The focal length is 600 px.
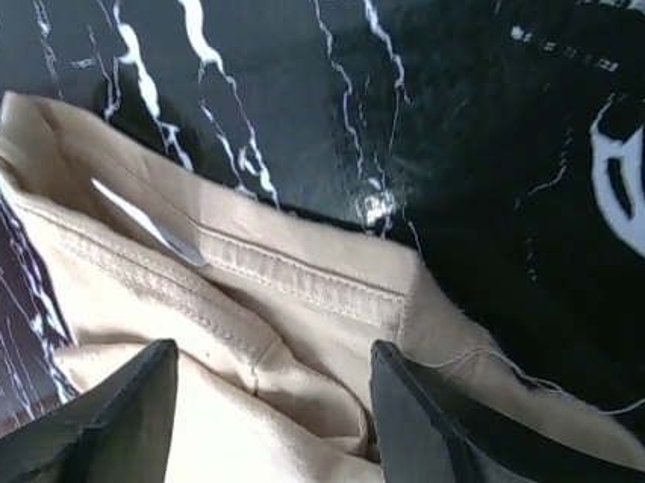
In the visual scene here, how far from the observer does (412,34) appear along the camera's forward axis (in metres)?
0.120

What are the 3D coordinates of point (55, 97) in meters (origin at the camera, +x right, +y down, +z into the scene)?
(-0.104, -0.056, 0.224)

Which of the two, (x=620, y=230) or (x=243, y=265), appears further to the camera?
(x=243, y=265)

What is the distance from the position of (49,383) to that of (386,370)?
0.315 metres

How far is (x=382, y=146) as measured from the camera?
13.4 cm

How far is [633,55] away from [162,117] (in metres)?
0.131

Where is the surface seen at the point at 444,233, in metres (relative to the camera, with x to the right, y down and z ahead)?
(0.026, -0.001, 0.131)

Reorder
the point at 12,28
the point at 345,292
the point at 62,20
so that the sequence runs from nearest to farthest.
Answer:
1. the point at 345,292
2. the point at 62,20
3. the point at 12,28

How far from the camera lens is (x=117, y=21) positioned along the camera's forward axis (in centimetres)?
18.1

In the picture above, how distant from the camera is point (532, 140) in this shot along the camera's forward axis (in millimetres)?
112

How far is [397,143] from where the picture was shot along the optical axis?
5.15 inches

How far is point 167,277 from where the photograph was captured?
0.608ft

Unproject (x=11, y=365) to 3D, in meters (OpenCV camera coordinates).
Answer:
(-0.228, 0.091, 0.414)

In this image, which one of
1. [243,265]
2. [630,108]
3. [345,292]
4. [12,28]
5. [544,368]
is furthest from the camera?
[12,28]

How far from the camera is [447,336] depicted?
13.2 cm

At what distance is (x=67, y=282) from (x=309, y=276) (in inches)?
4.58

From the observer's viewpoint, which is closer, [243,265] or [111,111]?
[243,265]

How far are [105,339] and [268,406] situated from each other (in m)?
0.090

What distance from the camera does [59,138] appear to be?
0.204 meters

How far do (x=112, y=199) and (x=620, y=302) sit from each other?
15.4cm

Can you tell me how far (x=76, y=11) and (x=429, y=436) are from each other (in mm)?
178

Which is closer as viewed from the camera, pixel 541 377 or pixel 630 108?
pixel 630 108

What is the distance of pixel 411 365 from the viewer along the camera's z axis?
0.118m
